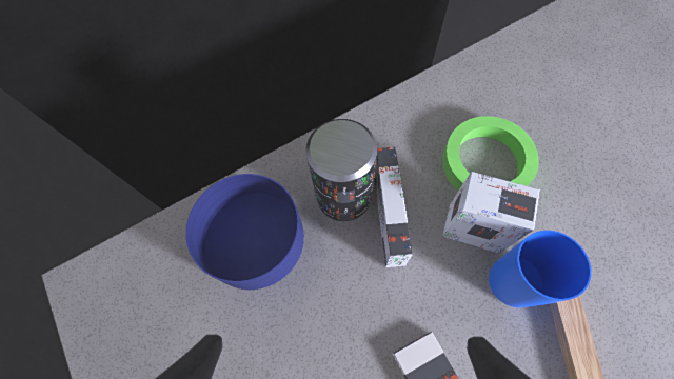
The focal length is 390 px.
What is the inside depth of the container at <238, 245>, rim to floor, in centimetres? 5 centimeters.
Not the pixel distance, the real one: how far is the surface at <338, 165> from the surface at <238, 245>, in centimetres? 17 centimeters.
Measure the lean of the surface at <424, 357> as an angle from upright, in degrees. 90°.
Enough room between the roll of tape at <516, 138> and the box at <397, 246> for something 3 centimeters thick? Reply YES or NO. YES.
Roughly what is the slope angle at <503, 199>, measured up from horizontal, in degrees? 0°.
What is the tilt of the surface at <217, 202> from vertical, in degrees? 1°.
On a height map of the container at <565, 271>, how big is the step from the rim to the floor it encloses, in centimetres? 8 centimeters.
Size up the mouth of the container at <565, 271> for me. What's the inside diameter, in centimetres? 6 centimeters.
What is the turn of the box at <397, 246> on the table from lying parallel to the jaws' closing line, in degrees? 85°.
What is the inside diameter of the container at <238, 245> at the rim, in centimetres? 11 centimeters.
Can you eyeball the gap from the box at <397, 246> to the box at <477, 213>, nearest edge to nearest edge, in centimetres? 5 centimeters.
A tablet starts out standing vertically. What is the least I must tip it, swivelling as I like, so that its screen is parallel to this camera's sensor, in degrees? 67°.
